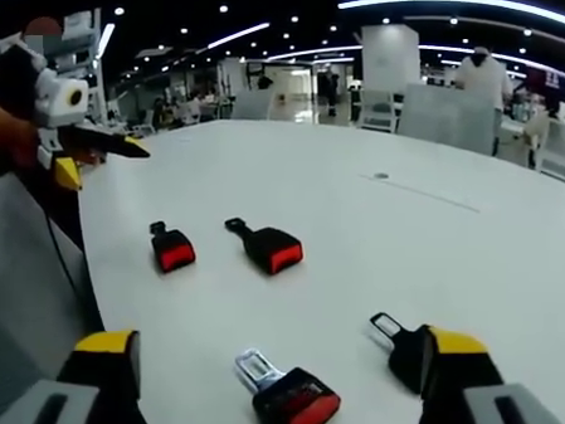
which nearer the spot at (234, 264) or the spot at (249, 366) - The spot at (249, 366).
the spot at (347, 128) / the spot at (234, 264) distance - 108.8 centimetres.
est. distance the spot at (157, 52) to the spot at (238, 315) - 653.9 centimetres.
